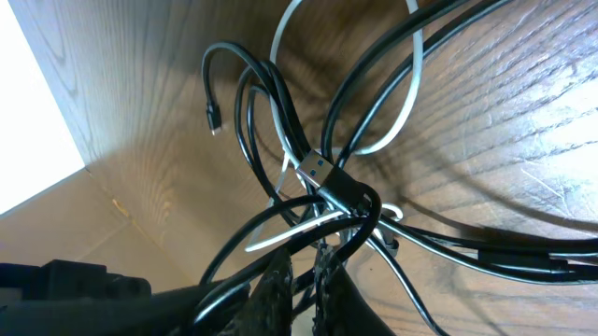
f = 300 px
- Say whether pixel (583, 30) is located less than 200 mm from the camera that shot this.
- yep
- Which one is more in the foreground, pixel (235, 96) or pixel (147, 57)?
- pixel (235, 96)
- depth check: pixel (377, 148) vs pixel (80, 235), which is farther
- pixel (80, 235)
